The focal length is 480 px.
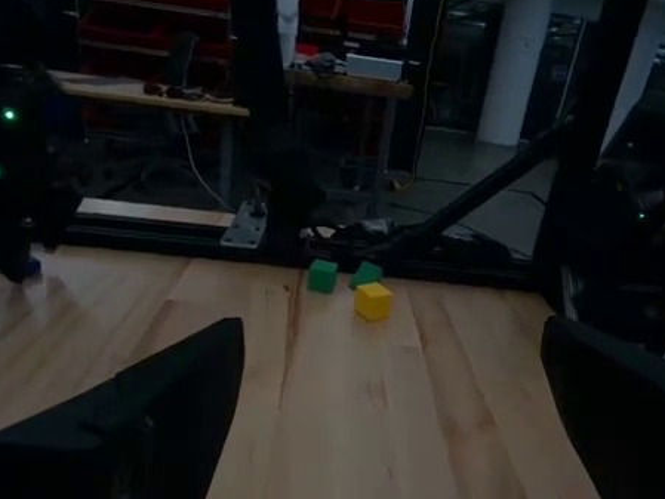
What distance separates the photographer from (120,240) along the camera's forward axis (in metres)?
0.644

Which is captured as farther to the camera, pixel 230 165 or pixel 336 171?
pixel 336 171

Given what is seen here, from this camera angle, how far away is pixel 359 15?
11.777 feet

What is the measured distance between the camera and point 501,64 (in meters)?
5.009

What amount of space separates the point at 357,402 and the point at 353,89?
2.192 meters

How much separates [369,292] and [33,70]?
380 mm

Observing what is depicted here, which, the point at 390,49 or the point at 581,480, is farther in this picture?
the point at 390,49

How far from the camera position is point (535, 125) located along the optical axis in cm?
521.6

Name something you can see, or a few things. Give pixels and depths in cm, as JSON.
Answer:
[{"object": "yellow cube", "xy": [373, 301], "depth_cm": 53.7}]

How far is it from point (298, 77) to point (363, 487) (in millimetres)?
2340

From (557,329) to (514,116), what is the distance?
5.636 meters

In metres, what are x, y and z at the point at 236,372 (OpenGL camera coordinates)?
(-0.020, -0.026, -0.100)

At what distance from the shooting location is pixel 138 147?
3.593 meters

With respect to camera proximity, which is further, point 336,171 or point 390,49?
point 336,171

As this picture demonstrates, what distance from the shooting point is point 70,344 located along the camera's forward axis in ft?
1.461

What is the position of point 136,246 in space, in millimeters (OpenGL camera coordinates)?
(-257, 4, -645)

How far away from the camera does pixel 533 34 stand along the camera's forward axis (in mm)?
4864

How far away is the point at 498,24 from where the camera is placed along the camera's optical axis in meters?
4.878
